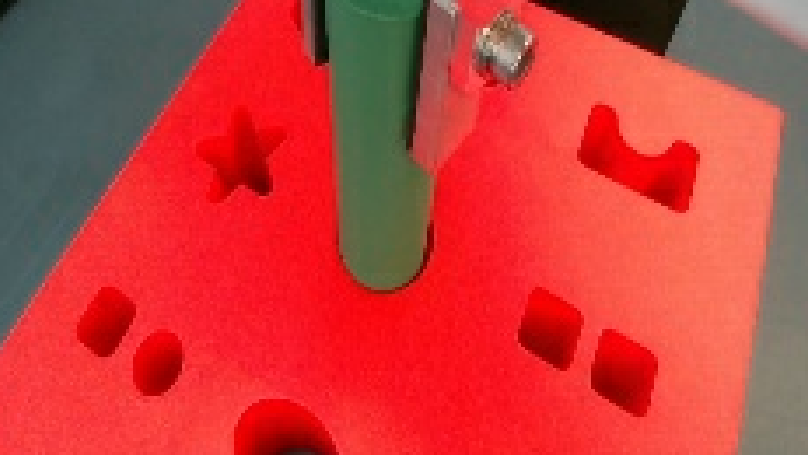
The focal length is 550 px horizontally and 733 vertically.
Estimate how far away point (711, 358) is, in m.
0.175
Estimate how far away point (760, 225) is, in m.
0.193
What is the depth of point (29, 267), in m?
0.268
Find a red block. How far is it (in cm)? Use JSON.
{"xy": [550, 411], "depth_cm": 17.3}
